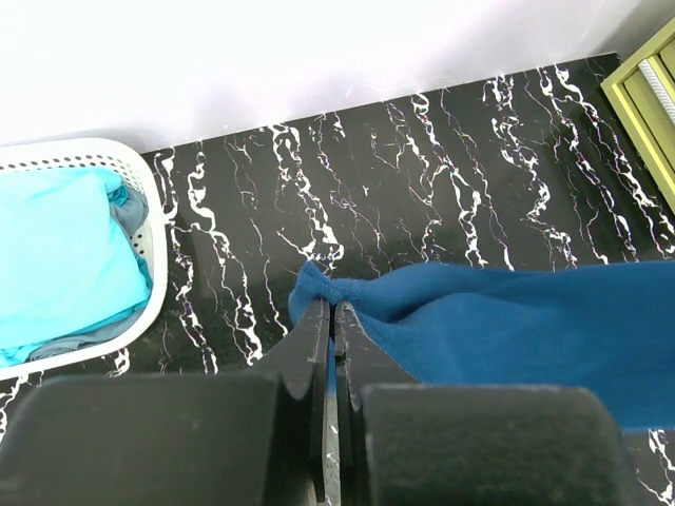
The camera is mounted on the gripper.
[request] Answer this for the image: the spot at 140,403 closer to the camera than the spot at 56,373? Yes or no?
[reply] yes
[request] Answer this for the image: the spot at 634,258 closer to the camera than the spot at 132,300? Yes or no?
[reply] no
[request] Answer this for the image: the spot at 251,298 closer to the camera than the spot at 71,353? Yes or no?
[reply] no
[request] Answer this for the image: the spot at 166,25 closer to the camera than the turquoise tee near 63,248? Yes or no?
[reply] yes
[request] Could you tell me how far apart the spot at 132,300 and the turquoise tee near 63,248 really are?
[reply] 3.6 inches
